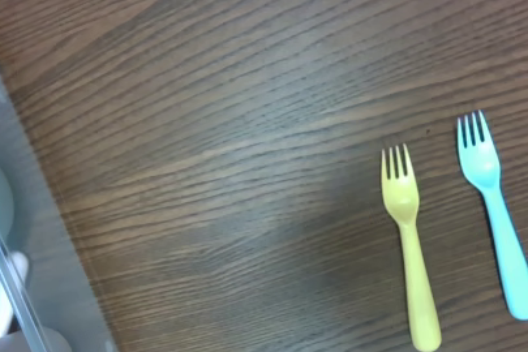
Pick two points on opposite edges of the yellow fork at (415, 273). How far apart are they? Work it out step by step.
Real size ≈ 15.7 cm
Edge pixels: (391, 148), (431, 350)
Apparent size = √((431 - 391)² + (350 - 148)²) = 206 px
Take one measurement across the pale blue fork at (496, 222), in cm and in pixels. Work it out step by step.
Real size ≈ 15.7 cm
Edge pixels: (466, 116), (525, 320)
Apparent size = √((525 - 466)² + (320 - 116)²) = 212 px
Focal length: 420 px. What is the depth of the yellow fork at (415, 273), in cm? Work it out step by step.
Depth = focal length × real size / apparent size = 420 × 15.7 / 206 = 32.0 cm
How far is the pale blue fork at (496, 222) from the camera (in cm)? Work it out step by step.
Depth = focal length × real size / apparent size = 420 × 15.7 / 212 = 31.1 cm
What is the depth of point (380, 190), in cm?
31.9
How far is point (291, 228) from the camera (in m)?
0.331
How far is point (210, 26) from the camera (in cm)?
31.6
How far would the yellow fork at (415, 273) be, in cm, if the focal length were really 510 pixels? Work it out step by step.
Depth = focal length × real size / apparent size = 510 × 15.7 / 206 = 38.9 cm
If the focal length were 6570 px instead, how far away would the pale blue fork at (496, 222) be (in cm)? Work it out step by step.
Depth = focal length × real size / apparent size = 6570 × 15.7 / 212 = 486.6 cm
